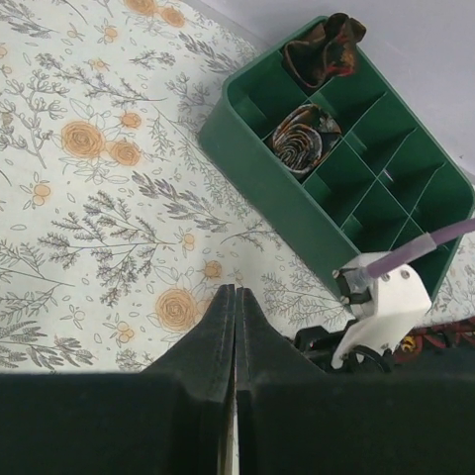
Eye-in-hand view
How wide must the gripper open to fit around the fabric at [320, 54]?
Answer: ~6.6 centimetres
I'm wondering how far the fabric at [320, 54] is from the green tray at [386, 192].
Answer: ~16.9 centimetres
